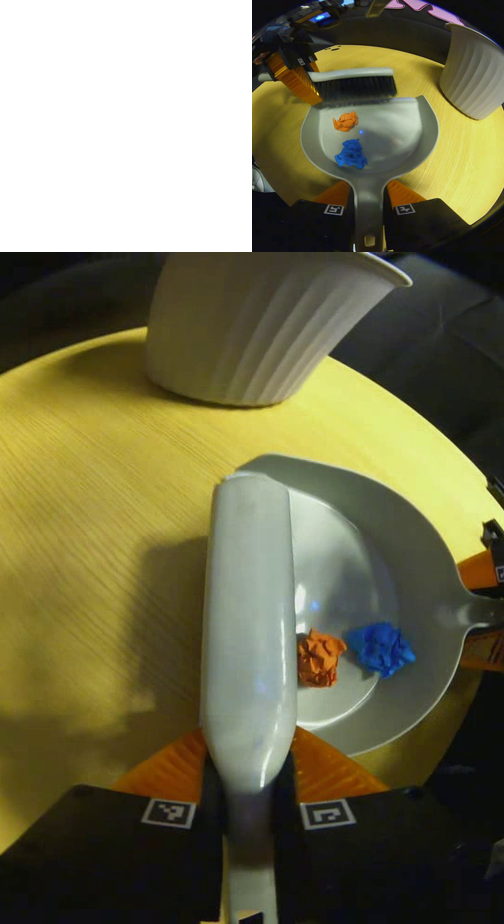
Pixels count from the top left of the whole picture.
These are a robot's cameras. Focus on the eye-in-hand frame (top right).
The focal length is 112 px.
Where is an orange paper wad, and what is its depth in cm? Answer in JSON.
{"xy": [345, 121], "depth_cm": 16.7}
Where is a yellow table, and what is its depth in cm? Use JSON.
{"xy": [458, 168], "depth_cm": 12.4}
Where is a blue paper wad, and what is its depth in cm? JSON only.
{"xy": [352, 158], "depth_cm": 14.5}
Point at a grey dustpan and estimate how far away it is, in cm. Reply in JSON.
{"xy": [388, 140], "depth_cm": 15.7}
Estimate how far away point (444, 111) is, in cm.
18.6
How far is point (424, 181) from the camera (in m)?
0.12
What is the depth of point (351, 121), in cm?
16.6
